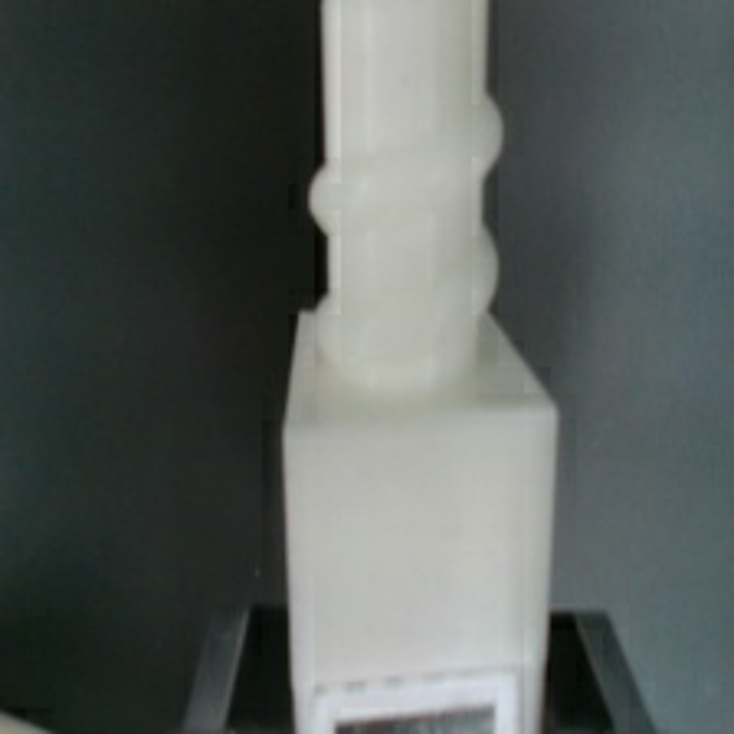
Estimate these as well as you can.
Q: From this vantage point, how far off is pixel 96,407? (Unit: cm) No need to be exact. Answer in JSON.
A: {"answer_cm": 12}
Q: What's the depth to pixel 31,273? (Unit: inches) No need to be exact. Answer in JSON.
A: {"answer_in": 5}
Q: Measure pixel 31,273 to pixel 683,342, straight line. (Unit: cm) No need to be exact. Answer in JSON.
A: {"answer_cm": 15}
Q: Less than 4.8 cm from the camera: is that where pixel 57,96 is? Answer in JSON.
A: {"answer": false}
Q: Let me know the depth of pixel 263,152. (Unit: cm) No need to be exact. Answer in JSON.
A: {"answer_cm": 11}
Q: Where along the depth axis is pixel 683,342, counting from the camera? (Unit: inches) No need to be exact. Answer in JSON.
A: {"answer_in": 5}
